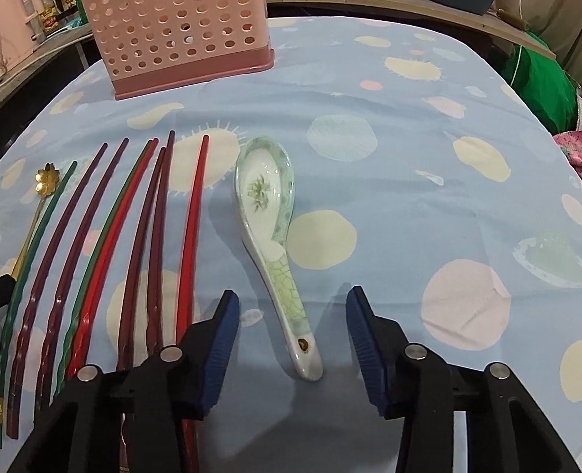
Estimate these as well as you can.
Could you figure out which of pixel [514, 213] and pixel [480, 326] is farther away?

Ranking pixel [514, 213] and pixel [480, 326] by depth, the farther comes out as pixel [514, 213].

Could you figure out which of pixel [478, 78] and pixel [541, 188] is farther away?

Ranking pixel [478, 78] and pixel [541, 188] by depth, the farther comes out as pixel [478, 78].

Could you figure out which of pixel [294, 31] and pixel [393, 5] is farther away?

Ranking pixel [294, 31] and pixel [393, 5] by depth, the farther comes out as pixel [393, 5].

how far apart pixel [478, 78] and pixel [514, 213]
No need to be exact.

Straight-line distance, pixel [478, 78] to pixel [514, 213]: 212 mm.

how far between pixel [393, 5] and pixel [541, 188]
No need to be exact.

In the real scene, pixel [393, 5] and pixel [541, 188] are separated by 449 mm, point to point.

